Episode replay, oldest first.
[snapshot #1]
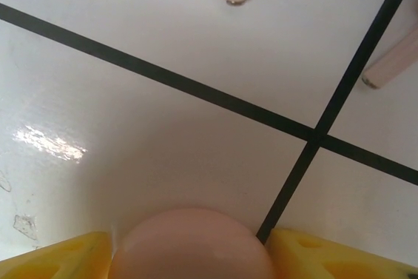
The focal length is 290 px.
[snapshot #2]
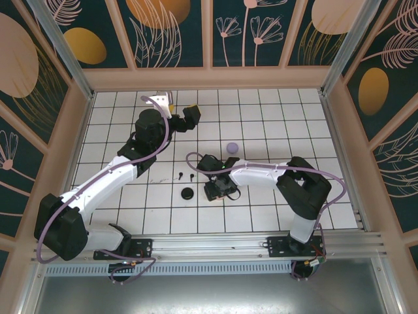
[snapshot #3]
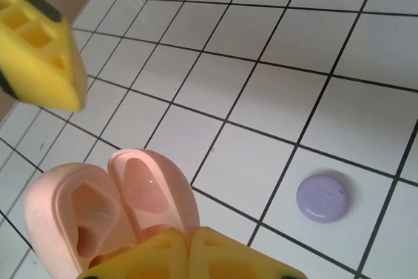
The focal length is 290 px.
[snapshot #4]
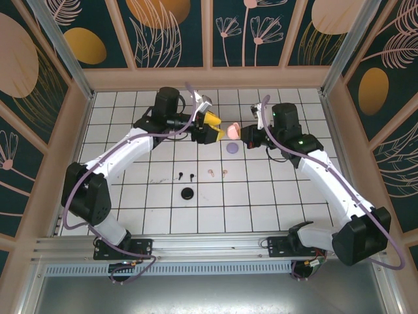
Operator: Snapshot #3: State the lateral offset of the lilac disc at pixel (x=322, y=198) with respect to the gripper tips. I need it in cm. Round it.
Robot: It comes to 14 cm to the right.
